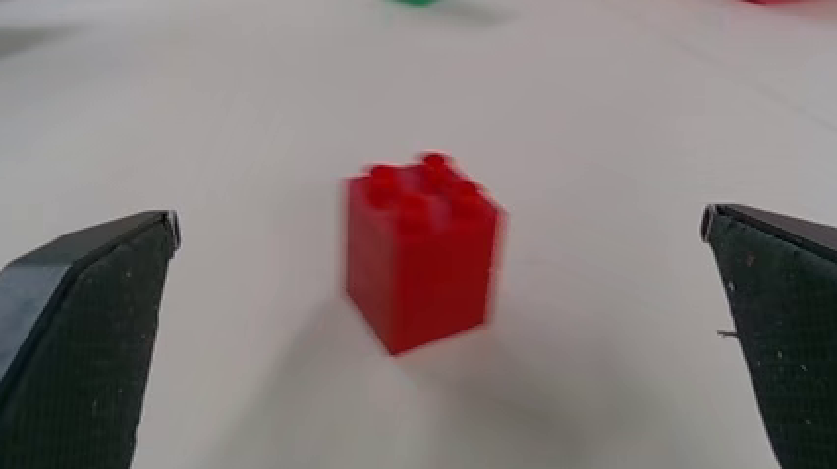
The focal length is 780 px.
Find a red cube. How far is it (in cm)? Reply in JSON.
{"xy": [421, 254], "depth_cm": 18.6}
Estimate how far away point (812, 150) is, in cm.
30.7
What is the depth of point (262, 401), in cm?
18.2
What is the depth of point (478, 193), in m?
0.194
